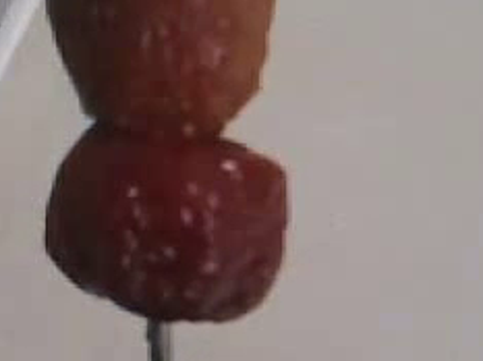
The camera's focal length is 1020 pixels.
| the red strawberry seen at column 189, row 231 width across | 2.4 cm. |
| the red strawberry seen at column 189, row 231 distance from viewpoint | 9.6 cm. |
